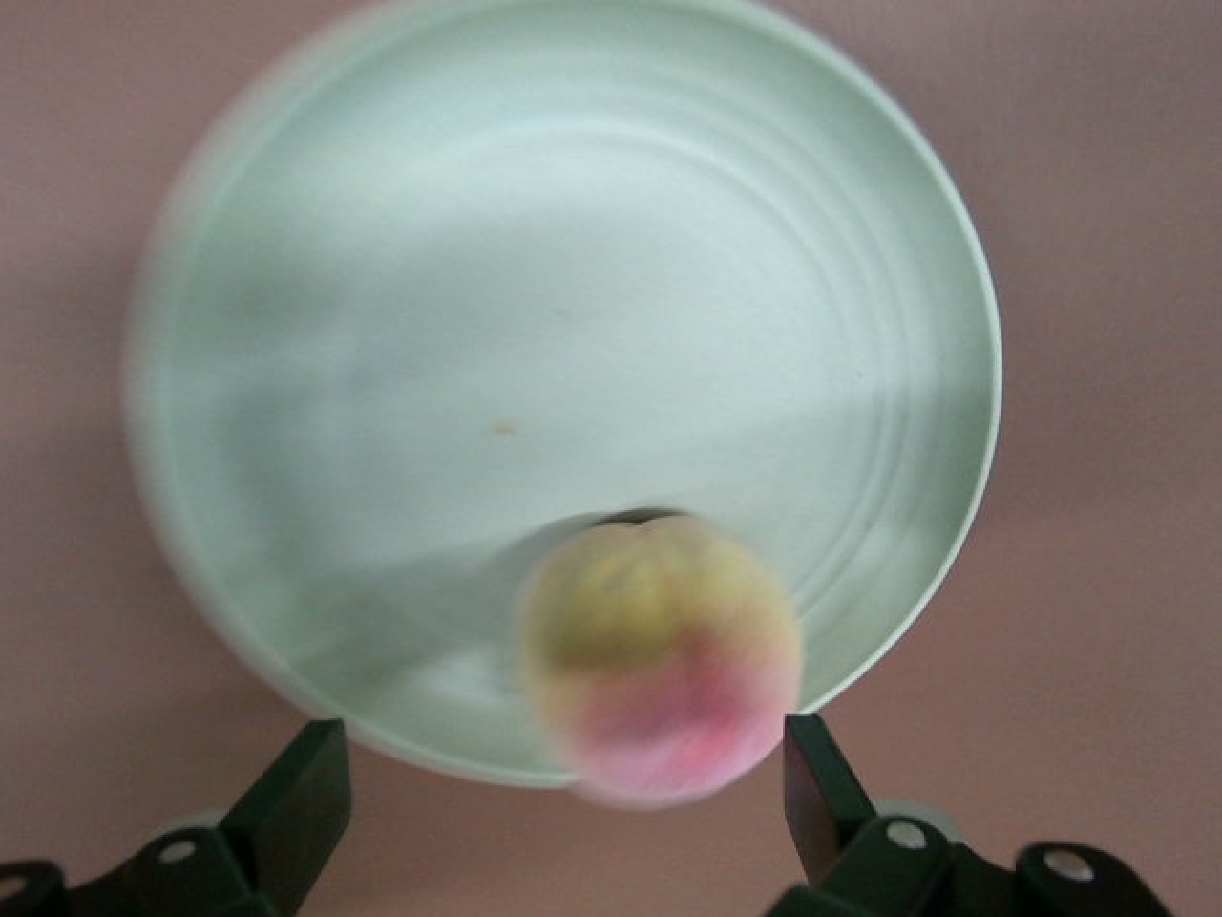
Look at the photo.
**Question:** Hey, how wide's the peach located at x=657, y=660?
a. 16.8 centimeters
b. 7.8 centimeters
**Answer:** b. 7.8 centimeters

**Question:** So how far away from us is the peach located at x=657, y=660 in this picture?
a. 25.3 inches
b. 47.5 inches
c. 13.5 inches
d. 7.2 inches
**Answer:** d. 7.2 inches

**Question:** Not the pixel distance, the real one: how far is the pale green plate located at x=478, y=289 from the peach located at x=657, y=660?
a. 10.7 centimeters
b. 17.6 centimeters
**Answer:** a. 10.7 centimeters

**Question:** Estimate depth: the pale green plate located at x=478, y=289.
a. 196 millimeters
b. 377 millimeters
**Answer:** a. 196 millimeters

